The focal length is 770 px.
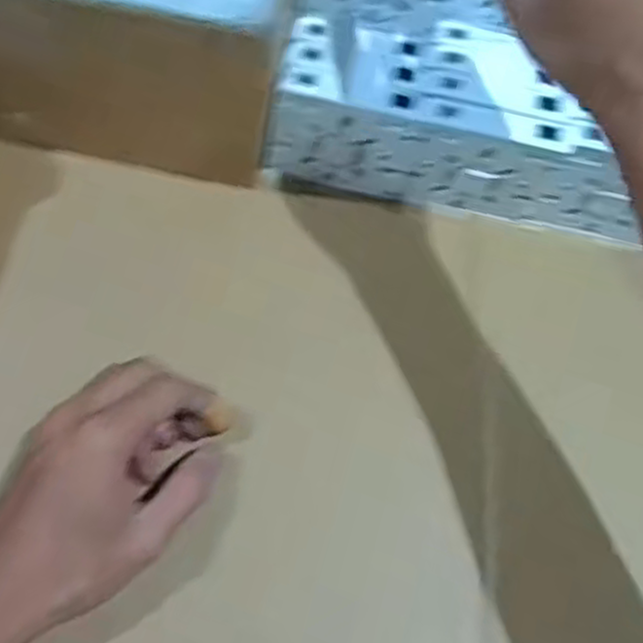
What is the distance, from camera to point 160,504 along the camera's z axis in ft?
1.255

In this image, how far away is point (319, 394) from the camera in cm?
46.9

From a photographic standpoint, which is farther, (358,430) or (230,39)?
(358,430)

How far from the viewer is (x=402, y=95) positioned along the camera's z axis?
44.7 cm

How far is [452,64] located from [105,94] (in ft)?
0.705

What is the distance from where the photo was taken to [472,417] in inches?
18.55

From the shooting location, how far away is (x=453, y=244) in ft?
1.704

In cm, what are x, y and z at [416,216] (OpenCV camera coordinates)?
(6.3, -7.3, 52.0)

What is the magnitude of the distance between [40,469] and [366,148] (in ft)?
0.861

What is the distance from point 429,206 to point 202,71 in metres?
0.186

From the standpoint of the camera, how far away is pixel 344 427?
0.467 metres

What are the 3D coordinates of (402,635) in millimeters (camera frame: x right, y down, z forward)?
(38, 152, 432)

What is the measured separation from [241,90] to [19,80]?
13.7cm

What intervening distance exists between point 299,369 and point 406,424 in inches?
2.67

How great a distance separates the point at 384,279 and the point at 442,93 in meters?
0.124

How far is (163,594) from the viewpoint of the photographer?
40.7cm

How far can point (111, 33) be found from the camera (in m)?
0.395

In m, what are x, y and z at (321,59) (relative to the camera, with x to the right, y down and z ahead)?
(0.000, -0.159, 0.449)

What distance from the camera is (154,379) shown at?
0.398 metres
